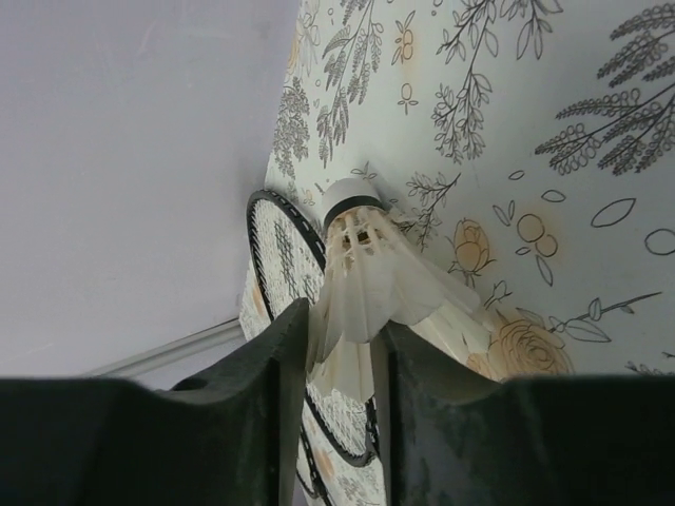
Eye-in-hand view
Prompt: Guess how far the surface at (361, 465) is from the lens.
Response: 28.6 centimeters

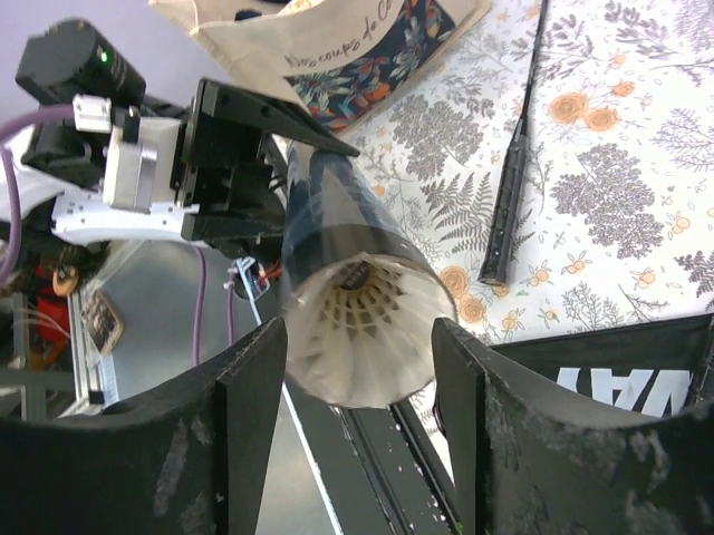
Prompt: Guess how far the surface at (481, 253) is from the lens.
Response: 49.8 centimeters

